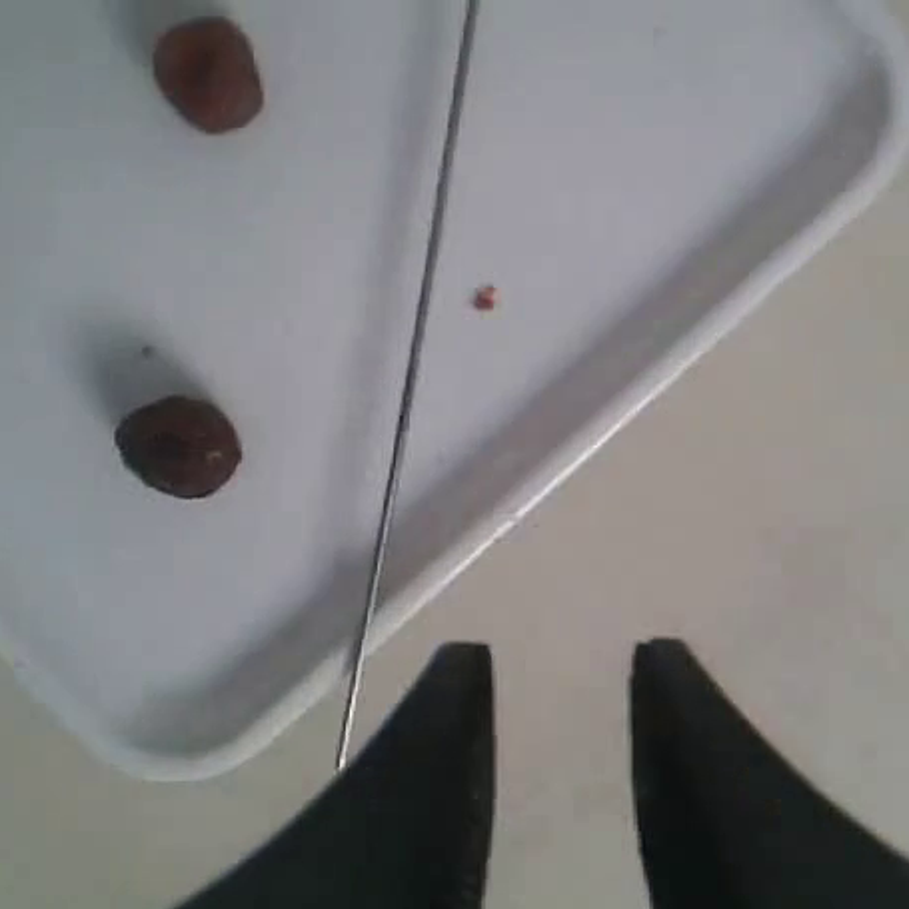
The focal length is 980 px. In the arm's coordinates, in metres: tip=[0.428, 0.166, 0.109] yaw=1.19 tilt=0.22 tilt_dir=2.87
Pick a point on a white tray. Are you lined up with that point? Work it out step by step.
White tray: pixel (662, 150)
Where the gripper would land: (564, 513)
Gap right in the image ≈ 0.022 m
Gap up in the image ≈ 0.086 m
Image right, in the arm's axes = (cos(yaw), sin(yaw)) = (cos(1.19), sin(1.19)) = (0.372, 0.928)
Image up, in the arm's axes = (-sin(yaw), cos(yaw)) = (-0.928, 0.372)
Move = gap right × image right + gap up × image up = 0.022 × (0.372, 0.928) + 0.086 × (-0.928, 0.372) = (-0.072, 0.052) m
Target = tip + move = (0.428, 0.166) + (-0.072, 0.052) = (0.356, 0.218) m
Distance to move = √((-0.072)² + 0.052²) = 0.089 m
Lined up (within 0.02 m)? 0.089 ≥ 0.02, so no
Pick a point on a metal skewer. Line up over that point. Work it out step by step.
Metal skewer: pixel (458, 94)
Where the gripper would land: (564, 513)
Gap right in the image ≈ -0.027 m
Gap up in the image ≈ 0.098 m
Image right, in the arm's axes = (cos(yaw), sin(yaw)) = (cos(1.19), sin(1.19)) = (0.372, 0.928)
Image up, in the arm's axes = (-sin(yaw), cos(yaw)) = (-0.928, 0.372)
Move = gap right × image right + gap up × image up = -0.027 × (0.372, 0.928) + 0.098 × (-0.928, 0.372) = (-0.101, 0.011) m
Target = tip + move = (0.428, 0.166) + (-0.101, 0.011) = (0.327, 0.177) m
Distance to move = √((-0.101)² + 0.011²) = 0.102 m
Already lined up (within 0.02 m)? 0.102 ≥ 0.02, so no
